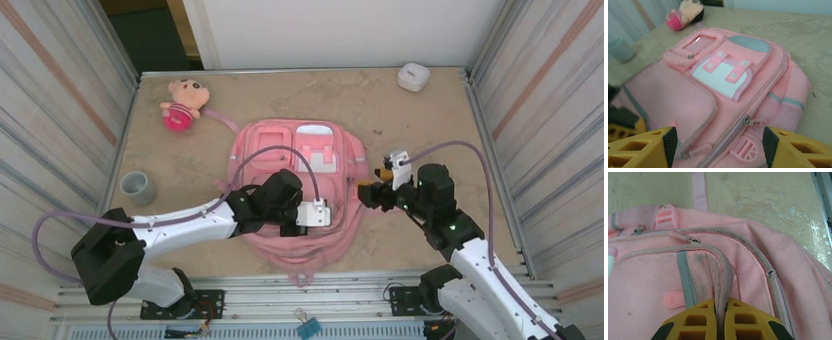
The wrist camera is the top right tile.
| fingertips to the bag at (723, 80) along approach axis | 153 millimeters. |
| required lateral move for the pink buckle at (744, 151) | Right. |
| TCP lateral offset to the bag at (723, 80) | Right: 5 millimeters. |
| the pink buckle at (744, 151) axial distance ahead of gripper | 62 millimeters. |
